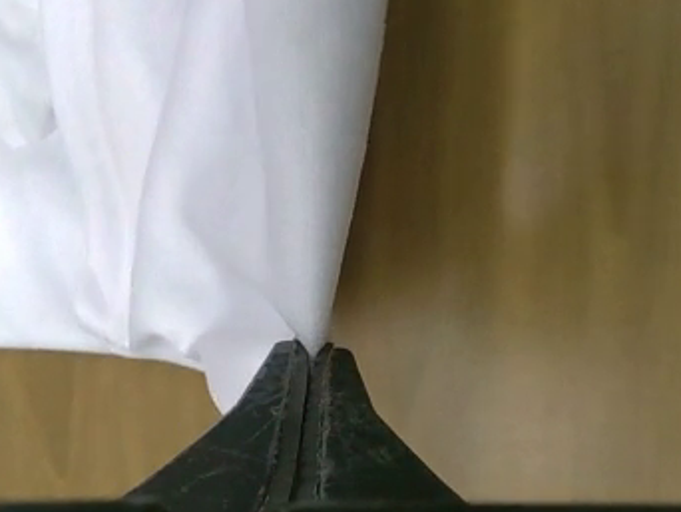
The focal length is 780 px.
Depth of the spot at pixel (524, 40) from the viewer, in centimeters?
23.8 centimeters

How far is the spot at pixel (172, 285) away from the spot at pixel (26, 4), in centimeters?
12.6 centimeters

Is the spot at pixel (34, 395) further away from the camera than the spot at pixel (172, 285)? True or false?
True

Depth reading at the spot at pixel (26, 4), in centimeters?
28.2 centimeters

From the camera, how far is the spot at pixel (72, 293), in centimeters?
29.3 centimeters

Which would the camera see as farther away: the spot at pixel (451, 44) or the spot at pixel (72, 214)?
The spot at pixel (72, 214)

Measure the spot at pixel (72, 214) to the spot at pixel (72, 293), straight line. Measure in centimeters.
3.0 centimeters

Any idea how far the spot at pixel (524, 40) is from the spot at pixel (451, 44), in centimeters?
2.3 centimeters

